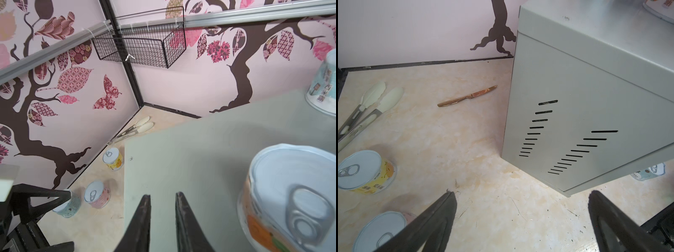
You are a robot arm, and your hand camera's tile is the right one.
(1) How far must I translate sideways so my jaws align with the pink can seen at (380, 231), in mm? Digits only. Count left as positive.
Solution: +240
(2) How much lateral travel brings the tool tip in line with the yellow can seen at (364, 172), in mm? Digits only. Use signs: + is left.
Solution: +313
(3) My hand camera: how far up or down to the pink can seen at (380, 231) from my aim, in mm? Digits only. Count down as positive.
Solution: +182
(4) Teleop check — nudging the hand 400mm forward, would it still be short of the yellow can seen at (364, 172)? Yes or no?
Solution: no
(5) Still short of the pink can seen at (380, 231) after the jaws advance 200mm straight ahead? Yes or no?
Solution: no
